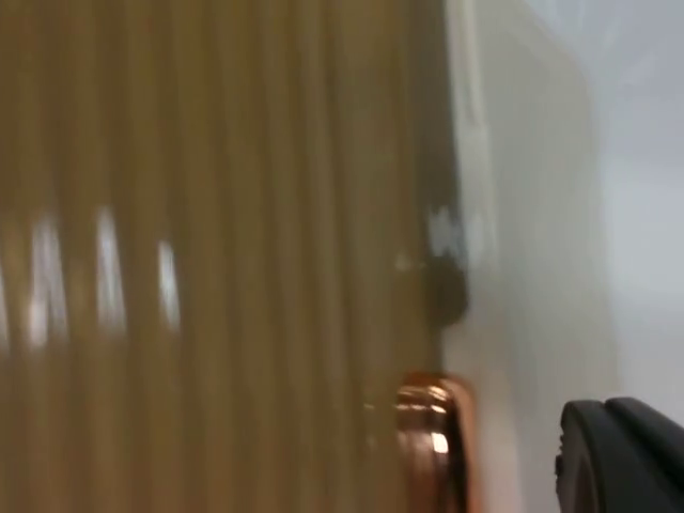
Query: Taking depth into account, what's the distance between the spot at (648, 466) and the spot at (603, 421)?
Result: 0.015 m
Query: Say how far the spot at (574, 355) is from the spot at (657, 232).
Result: 0.054 m
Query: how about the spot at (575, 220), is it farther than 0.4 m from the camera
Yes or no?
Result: No
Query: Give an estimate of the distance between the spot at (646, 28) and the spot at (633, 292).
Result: 0.094 m
